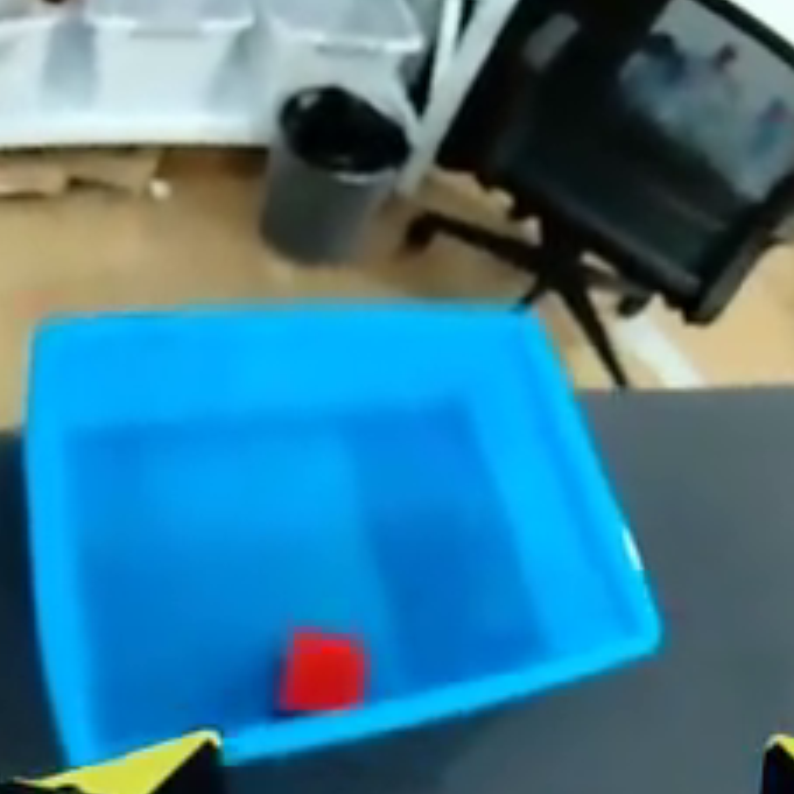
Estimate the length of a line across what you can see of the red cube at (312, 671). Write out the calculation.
Physical size ~ 3.4 cm
Endpoints: (281, 671), (369, 671)
Size in pixels = 369 - 281 = 88 px
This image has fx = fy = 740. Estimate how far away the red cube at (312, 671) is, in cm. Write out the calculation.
Depth = focal length * physical size / size in pixels = 740 * 3.4 / 88 = 28.6 cm
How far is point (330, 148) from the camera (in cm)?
128.9
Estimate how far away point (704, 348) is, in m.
1.76
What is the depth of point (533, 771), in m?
0.32
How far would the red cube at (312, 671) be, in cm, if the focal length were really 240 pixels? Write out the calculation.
Depth = focal length * physical size / size in pixels = 240 * 3.4 / 88 = 9.3 cm
